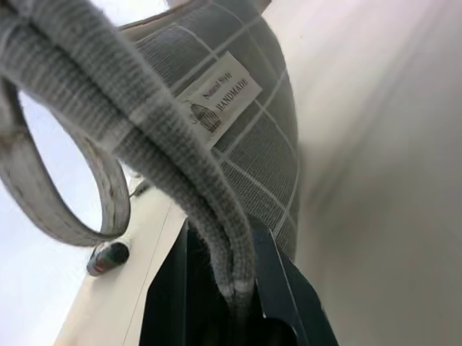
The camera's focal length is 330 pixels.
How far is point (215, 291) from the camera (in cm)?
6.1
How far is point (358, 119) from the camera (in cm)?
21.0
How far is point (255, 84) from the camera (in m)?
0.14
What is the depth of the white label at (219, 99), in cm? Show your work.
Real size ≈ 2.1 cm
Edges: (199, 78), (237, 118)
Size in pixels = √((237 - 199)² + (118 - 78)²) = 55 px
Distance = focal length · real size / size in pixels = 330 · 2.1 / 55 = 12.6 cm
